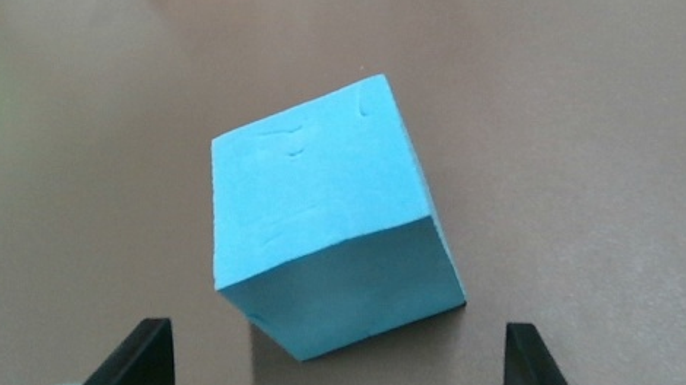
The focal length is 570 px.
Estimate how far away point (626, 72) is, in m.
0.23
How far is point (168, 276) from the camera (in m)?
0.24
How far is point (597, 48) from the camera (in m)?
0.25
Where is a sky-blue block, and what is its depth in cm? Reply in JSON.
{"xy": [334, 257], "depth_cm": 15.7}
